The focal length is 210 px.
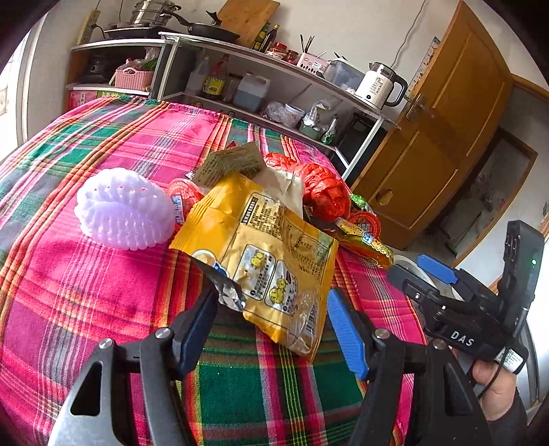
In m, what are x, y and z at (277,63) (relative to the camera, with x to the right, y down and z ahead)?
(0.024, -0.729, 0.673)

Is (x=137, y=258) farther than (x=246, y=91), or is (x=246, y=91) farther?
(x=246, y=91)

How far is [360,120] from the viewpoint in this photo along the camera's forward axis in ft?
3.722

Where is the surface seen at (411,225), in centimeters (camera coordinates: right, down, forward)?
(105.5, -7.9, 134.2)

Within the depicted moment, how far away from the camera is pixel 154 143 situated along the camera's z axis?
23.5 cm

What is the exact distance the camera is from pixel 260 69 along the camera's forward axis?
3.139ft

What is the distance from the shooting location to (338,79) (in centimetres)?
84.3

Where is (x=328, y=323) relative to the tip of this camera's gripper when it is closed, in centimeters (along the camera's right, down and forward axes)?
(4.6, 3.5, 2.6)

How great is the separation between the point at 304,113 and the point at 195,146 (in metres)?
1.063

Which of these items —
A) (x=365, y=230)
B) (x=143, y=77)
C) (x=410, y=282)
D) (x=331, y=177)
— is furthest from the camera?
(x=143, y=77)

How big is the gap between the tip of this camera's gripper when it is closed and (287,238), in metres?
0.041

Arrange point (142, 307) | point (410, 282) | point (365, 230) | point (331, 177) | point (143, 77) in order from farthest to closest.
point (143, 77), point (365, 230), point (331, 177), point (410, 282), point (142, 307)

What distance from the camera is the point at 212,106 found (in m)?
1.052

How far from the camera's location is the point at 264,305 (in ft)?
0.343

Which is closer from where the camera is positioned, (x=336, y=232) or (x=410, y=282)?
(x=410, y=282)

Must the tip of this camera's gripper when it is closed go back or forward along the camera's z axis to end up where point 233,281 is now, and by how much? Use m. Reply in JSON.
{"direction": "back", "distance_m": 0.029}

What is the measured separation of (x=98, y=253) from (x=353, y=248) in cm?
24.3

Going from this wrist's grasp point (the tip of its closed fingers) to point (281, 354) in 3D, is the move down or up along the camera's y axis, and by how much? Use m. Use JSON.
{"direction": "down", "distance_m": 0.044}

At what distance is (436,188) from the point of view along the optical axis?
1101mm

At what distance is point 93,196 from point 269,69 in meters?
1.313

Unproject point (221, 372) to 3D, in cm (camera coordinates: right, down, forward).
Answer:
(-2.9, 7.9, 10.2)

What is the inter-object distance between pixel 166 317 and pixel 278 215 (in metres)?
0.100

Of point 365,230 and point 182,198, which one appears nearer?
point 182,198

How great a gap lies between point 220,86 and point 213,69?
112mm

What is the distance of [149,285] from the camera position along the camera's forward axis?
0.391ft

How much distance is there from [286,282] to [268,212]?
0.168 ft

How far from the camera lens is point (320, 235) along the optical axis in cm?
17.6
